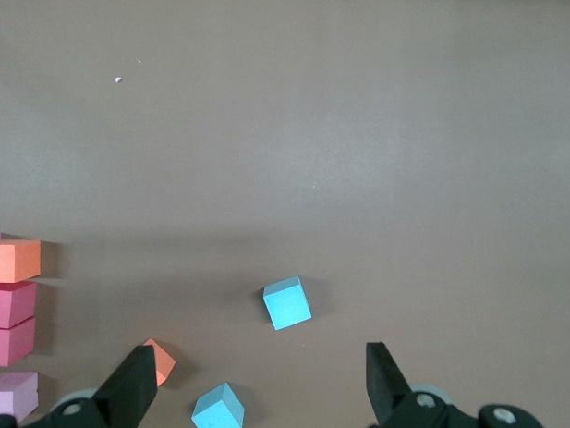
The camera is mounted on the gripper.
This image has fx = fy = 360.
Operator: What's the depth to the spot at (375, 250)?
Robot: 61.4 cm
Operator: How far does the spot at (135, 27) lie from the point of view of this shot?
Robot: 58.4 cm
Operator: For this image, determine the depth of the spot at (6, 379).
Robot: 59.6 cm
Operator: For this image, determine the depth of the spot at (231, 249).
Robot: 61.0 cm
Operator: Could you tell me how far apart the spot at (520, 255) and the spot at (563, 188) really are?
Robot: 13.7 cm
